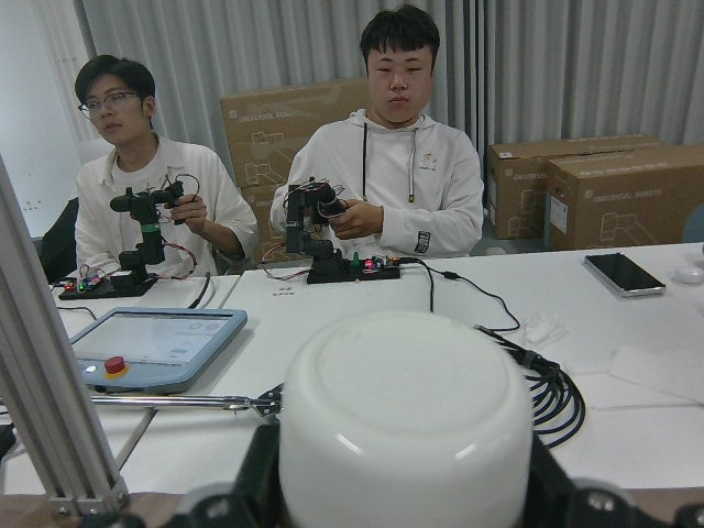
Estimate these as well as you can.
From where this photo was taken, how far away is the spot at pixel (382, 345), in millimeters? 125mm
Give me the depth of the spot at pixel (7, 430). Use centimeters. 70cm
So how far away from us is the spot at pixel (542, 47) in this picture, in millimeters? 2941mm
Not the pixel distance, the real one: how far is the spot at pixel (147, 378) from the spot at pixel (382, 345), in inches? 29in
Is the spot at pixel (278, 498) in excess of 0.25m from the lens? no
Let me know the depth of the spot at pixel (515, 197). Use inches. 113in
